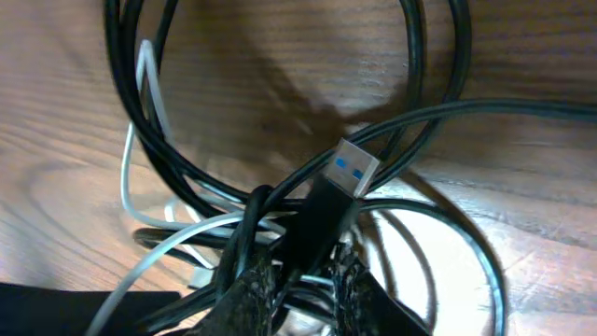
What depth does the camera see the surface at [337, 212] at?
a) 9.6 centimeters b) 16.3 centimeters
a) 9.6 centimeters
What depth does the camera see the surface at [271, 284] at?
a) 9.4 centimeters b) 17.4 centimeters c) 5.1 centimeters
a) 9.4 centimeters
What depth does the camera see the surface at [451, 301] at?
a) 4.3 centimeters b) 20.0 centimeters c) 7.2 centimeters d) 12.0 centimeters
d) 12.0 centimeters
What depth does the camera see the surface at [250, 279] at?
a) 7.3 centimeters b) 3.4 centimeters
a) 7.3 centimeters
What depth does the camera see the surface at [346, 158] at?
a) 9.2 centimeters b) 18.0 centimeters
a) 9.2 centimeters
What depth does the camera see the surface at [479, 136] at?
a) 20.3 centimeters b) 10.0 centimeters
b) 10.0 centimeters
